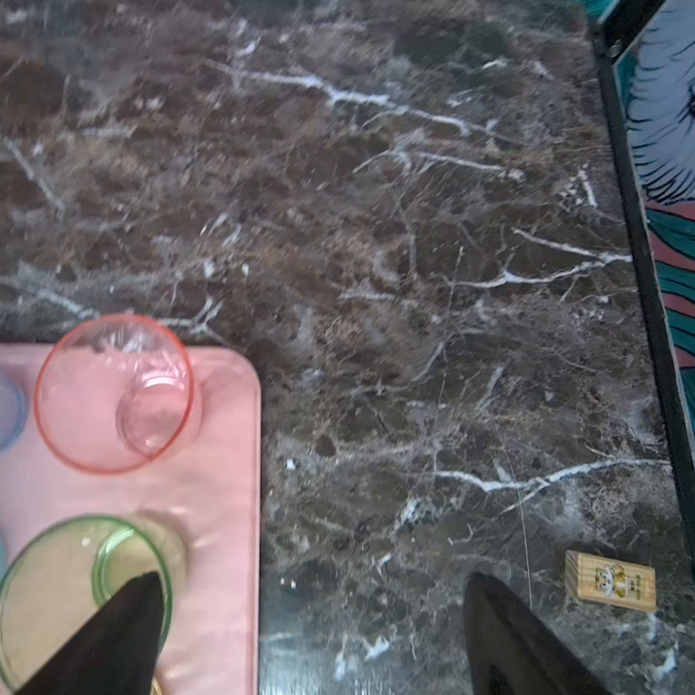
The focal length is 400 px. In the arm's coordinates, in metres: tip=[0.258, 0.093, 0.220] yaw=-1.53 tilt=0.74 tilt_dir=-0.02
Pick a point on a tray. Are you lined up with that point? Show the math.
Tray: pixel (227, 445)
Going straight down, the gripper lands at: (291, 524)
Error right in the picture: about -0.049 m
Error up in the picture: about 0.054 m
Picture right, in the arm's axes = (cos(yaw), sin(yaw)) = (cos(-1.53), sin(-1.53)) = (0.041, -0.999)
Picture up, in the arm's axes = (-sin(yaw), cos(yaw)) = (0.999, 0.041)
Move = error right * picture right + error up * picture up = -0.049 * (0.041, -0.999) + 0.054 * (0.999, 0.041) = (0.052, 0.051) m
Goal = tip + move = (0.258, 0.093) + (0.052, 0.051) = (0.310, 0.144) m
Length of the move = sqrt(0.052^2 + 0.051^2) = 0.073 m
Lined up (within 0.02 m)? 0.073 >= 0.02, so no
